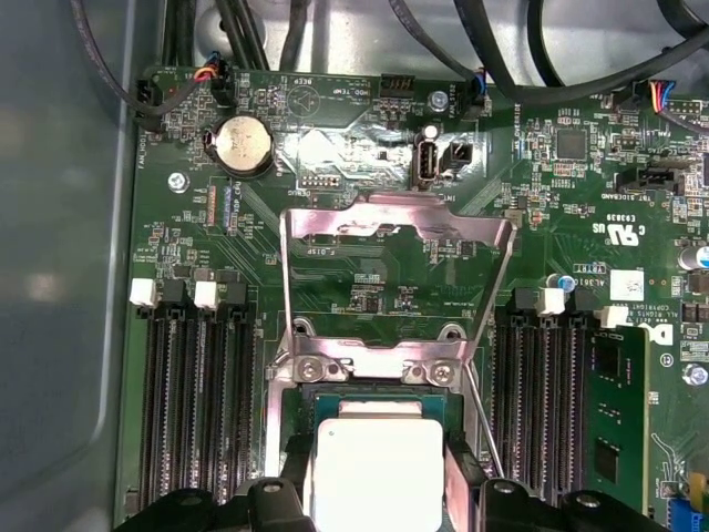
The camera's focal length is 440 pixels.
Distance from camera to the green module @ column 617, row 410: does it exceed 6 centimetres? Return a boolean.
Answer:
true
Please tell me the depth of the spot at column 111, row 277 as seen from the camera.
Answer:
The spot at column 111, row 277 is at a depth of 15.1 centimetres.
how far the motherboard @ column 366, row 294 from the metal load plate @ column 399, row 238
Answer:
From the motherboard @ column 366, row 294 to the metal load plate @ column 399, row 238 it is 2.4 centimetres.
